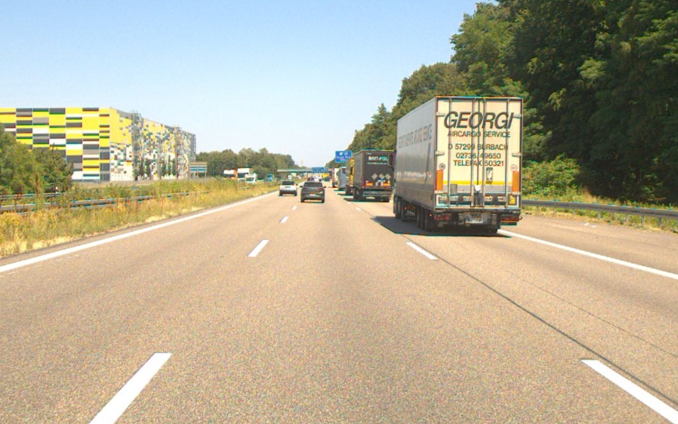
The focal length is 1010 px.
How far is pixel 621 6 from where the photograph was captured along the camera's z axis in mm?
79174

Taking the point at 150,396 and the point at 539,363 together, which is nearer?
the point at 150,396

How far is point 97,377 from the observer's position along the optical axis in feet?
25.4

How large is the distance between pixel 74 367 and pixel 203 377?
3.73ft

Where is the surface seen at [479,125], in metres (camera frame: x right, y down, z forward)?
(4.02, -2.34, 28.92)

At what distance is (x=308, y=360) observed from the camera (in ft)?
28.2

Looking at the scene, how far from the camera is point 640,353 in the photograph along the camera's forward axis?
9236 millimetres

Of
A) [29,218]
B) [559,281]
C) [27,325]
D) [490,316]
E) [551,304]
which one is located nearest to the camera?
[27,325]

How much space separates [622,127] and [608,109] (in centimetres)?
170

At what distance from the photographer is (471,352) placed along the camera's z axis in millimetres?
9154

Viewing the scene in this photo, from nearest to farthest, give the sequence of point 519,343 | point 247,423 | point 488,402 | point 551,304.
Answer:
point 247,423 < point 488,402 < point 519,343 < point 551,304

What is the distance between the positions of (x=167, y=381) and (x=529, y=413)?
2.67 meters

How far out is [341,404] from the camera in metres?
6.96

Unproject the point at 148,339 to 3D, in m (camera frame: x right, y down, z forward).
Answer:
(-1.79, 1.14, 9.59)

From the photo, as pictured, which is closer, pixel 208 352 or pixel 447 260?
pixel 208 352

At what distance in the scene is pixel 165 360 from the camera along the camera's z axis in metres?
8.49

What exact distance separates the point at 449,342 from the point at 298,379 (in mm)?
2325

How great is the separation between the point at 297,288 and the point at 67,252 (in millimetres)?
8056

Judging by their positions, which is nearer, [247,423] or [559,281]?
[247,423]

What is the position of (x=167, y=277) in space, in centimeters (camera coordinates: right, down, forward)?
(-268, 97, 1595)

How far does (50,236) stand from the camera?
24.8 meters

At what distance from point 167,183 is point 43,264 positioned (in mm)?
36711

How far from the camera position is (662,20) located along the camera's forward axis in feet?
225
